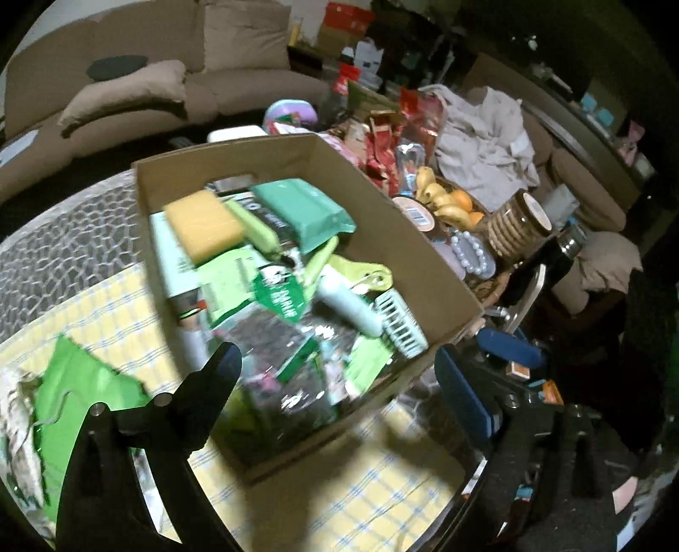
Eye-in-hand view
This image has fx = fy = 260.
Query: Less than 10 centimetres between the lens and the yellow checked cloth at (x=352, y=497)? Write 1 for yes and 0 for no.
Result: 0
Query: Estimate the real-world distance between point (x=187, y=409) and the yellow sponge at (x=204, y=225).
Result: approximately 25.7 centimetres
Query: quick check: point (x=296, y=413) or point (x=424, y=100) closer to cam?
Result: point (x=296, y=413)
Query: What is the direct line distance between point (x=304, y=387) and point (x=471, y=434)?
Result: approximately 17.9 centimetres
